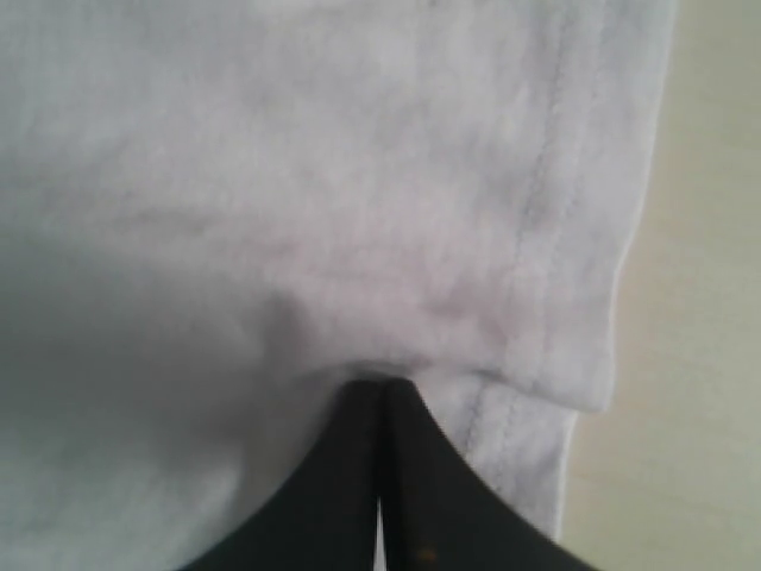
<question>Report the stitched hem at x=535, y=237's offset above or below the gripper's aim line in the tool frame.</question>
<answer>up 0.035 m</answer>
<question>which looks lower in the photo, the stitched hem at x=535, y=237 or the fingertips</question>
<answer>the fingertips</answer>
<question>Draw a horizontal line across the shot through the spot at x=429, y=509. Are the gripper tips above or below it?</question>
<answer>above</answer>
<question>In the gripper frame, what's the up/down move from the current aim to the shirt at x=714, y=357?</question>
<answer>up 0.011 m</answer>
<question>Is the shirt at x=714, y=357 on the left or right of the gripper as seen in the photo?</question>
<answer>right</answer>
